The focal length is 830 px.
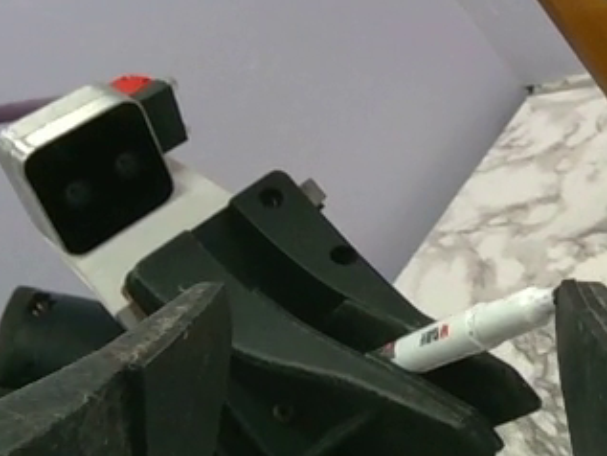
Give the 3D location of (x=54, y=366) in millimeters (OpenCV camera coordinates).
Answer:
(-87, 49, 315)

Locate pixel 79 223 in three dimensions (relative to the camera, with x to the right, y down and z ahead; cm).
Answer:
(-6.6, -0.2, 26.4)

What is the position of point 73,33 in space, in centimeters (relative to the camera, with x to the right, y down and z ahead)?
(-20.0, -17.3, 76.9)

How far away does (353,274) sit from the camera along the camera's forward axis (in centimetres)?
24.0

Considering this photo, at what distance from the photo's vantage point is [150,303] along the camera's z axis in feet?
0.806

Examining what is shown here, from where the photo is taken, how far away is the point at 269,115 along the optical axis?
33.62 inches

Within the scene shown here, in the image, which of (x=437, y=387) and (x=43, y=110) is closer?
(x=437, y=387)

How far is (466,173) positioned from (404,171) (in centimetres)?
9.0

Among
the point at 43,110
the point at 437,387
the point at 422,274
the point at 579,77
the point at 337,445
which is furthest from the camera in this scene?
the point at 579,77

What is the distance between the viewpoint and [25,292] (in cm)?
33.3

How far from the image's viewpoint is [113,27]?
2.576 feet

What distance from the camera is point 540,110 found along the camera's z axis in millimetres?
907

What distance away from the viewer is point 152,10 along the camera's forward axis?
2.626ft

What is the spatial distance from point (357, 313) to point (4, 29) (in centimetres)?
61.1

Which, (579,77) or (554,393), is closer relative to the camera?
(554,393)

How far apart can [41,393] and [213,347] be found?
0.132 feet

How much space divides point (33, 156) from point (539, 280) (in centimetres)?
52.9

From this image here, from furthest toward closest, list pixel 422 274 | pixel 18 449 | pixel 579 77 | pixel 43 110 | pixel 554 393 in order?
pixel 579 77 → pixel 422 274 → pixel 554 393 → pixel 43 110 → pixel 18 449

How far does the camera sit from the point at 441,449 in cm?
19.6

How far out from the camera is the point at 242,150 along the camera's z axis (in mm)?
841

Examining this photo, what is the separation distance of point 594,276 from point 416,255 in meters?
0.260

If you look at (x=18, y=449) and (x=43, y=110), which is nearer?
(x=18, y=449)

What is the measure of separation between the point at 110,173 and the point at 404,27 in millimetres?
716
